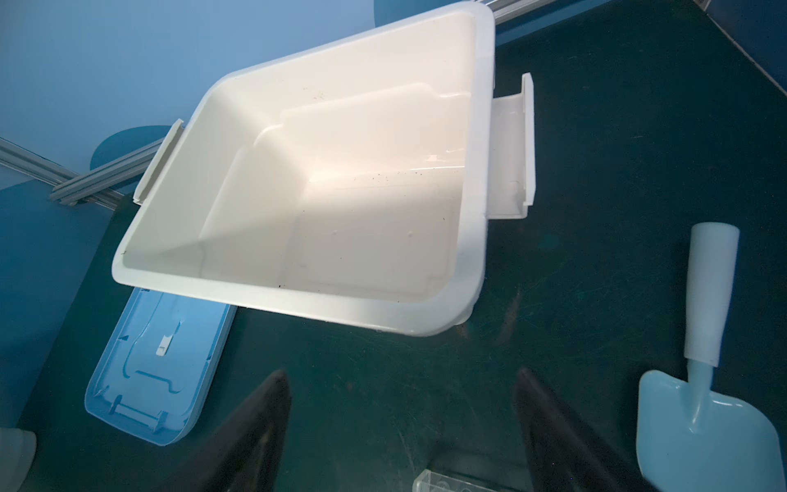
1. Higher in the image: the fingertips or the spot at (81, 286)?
the spot at (81, 286)
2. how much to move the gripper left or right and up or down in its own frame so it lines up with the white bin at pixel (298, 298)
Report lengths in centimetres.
left: 5.5 centimetres, down: 2.1 centimetres
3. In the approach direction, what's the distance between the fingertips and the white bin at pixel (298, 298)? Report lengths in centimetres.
6.5 centimetres
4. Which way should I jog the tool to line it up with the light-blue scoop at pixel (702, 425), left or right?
right
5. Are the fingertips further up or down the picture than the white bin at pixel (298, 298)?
down
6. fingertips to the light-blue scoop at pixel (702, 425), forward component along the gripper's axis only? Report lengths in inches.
2.0 inches
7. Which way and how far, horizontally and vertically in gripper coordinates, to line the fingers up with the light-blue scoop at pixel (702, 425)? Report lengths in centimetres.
right: 21.9 centimetres, down: 12.1 centimetres
